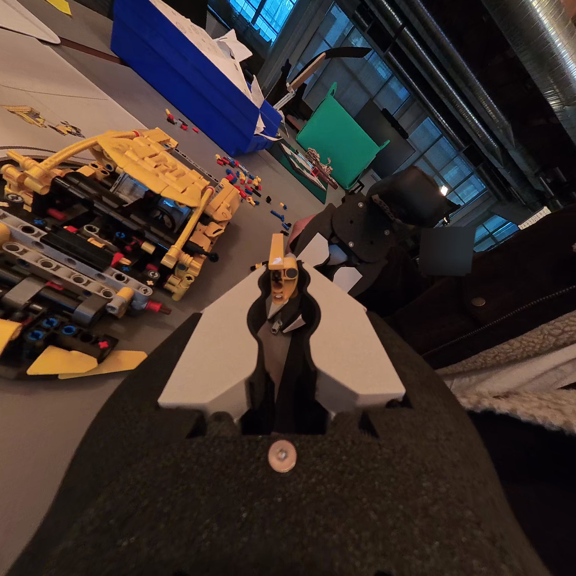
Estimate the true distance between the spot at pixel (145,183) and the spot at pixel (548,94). about 4.42 m
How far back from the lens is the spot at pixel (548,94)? about 2.68 m
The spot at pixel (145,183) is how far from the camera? about 0.16 m
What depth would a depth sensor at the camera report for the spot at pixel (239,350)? about 0.08 m
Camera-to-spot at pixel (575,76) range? about 2.39 m
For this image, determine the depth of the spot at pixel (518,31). about 2.38 m
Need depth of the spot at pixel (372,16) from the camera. about 4.91 m
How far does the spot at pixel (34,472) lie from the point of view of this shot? about 0.10 m
